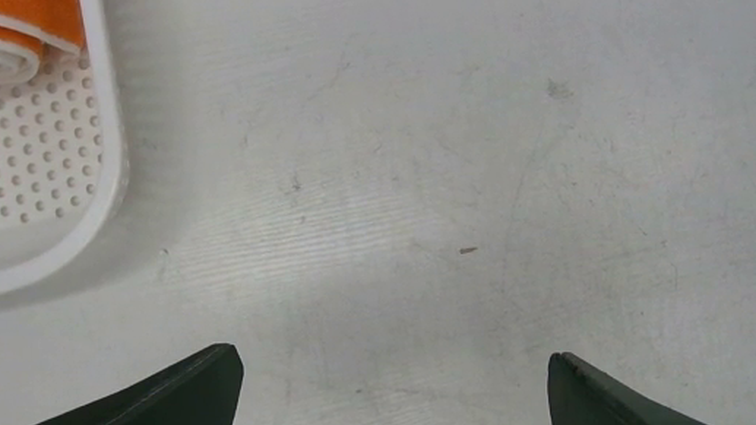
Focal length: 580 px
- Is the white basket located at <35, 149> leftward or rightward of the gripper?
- Left.
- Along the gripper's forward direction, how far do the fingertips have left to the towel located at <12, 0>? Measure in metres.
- 0.22 metres.
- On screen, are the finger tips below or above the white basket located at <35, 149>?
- Below.
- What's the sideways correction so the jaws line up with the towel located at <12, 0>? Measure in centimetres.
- Left 20 centimetres.
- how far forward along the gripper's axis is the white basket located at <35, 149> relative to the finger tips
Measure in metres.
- 0.21 metres.
